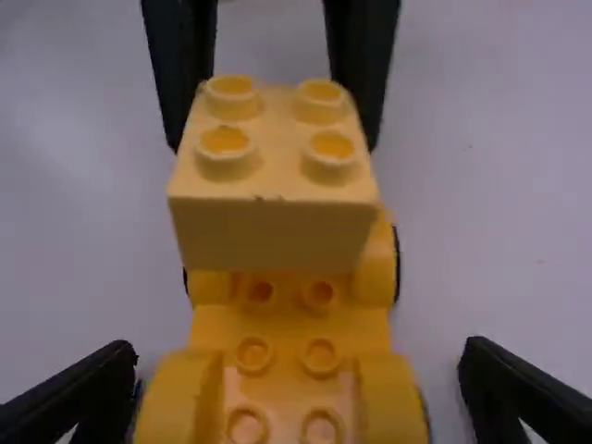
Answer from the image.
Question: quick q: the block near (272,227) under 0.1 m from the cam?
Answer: Yes.

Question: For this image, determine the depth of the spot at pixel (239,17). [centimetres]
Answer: Its depth is about 28.2 cm.

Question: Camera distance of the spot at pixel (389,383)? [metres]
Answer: Depth: 0.066 m.

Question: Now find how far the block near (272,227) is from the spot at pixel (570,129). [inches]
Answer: Best guess: 7.5 in.

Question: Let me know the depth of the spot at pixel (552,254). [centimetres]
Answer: That's 13.1 cm.

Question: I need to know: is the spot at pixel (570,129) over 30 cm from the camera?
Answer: No.

